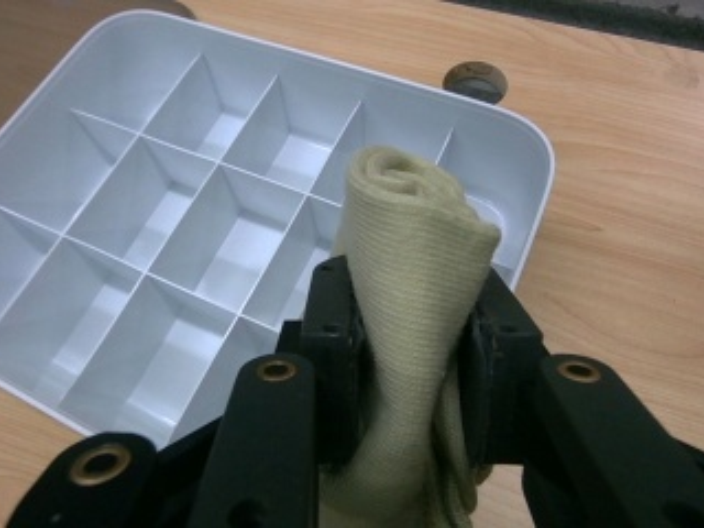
In this image, the depth of the point at <502, 157> is roughly 283 mm.
In the real scene, the point at <502, 157> and the point at <100, 394> are separated by 267 mm, point to point.
As for the point at <509, 104> and the point at <49, 434>, the farther away is the point at <509, 104>.
The distance from the camera to the point at <370, 130> is 316 mm.
